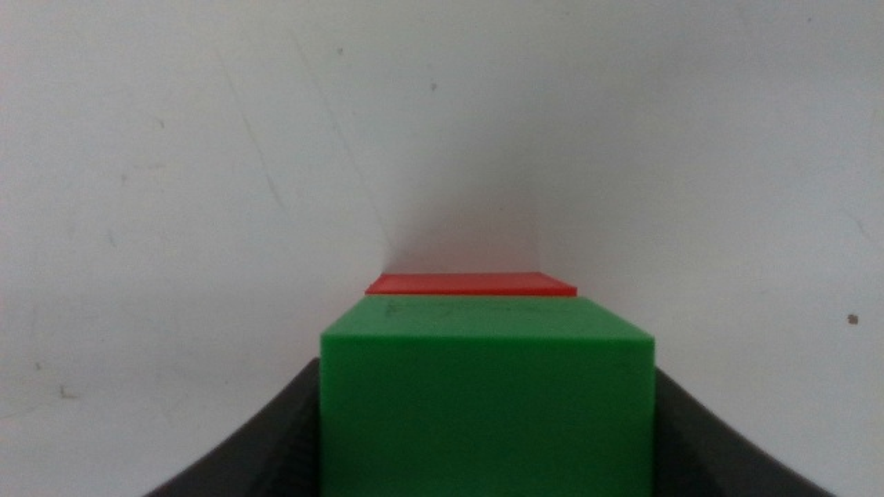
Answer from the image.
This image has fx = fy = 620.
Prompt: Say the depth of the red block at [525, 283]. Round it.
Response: 17 centimetres

